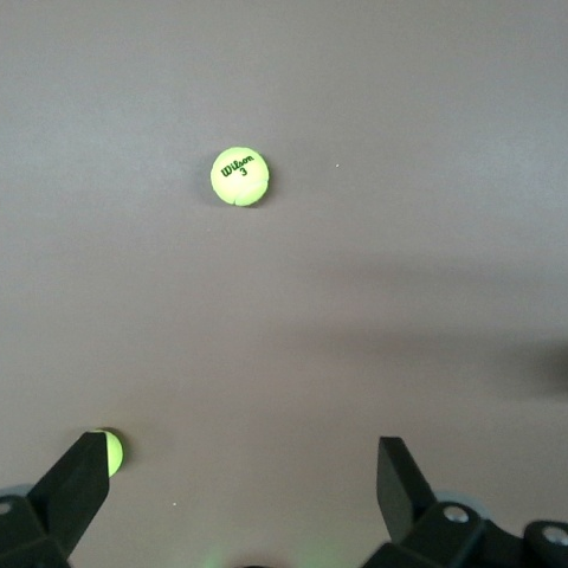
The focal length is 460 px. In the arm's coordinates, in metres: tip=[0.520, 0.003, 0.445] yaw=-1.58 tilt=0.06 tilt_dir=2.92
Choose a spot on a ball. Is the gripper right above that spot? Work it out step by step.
Ball: pixel (240, 170)
Spot straight below the gripper: (268, 287)
Offset right in the picture ≈ -0.027 m
Offset up in the picture ≈ 0.144 m
Picture right, in the arm's axes = (cos(yaw), sin(yaw)) = (cos(-1.58), sin(-1.58)) = (-0.009, -1.000)
Picture up, in the arm's axes = (-sin(yaw), cos(yaw)) = (1.000, -0.009)
Move = offset right × picture right + offset up × picture up = -0.027 × (-0.009, -1.000) + 0.144 × (1.000, -0.009) = (0.144, 0.026) m
Goal = tip + move = (0.520, 0.003) + (0.144, 0.026) = (0.664, 0.029) m
Distance to move = √(0.144² + 0.026²) = 0.146 m
Lined up (within 0.02 m)? 0.146 ≥ 0.02, so no
